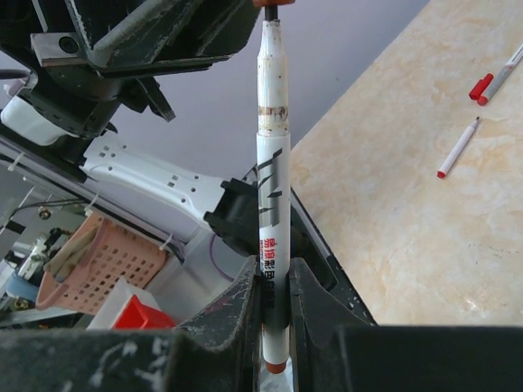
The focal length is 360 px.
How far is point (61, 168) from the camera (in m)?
0.45
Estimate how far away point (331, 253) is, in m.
0.49
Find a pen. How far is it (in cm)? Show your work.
Pixel: (471, 130)
Edge pixels: (438, 177), (479, 116)
Size in the image = sqrt((479 - 438)**2 + (177 - 116)**2) = 73 px
Actual size ~ 9.0 cm
Distance from the camera = focal length * actual size / size in the image = 360 * 9.0 / 73 = 44.4 cm
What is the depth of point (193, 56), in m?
0.14
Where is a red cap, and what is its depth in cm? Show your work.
Pixel: (479, 89)
Edge pixels: (472, 98), (490, 73)
Size in the image = sqrt((490 - 472)**2 + (98 - 73)**2) = 31 px
Actual size ~ 3.8 cm
Distance from the camera = focal length * actual size / size in the image = 360 * 3.8 / 31 = 44.1 cm
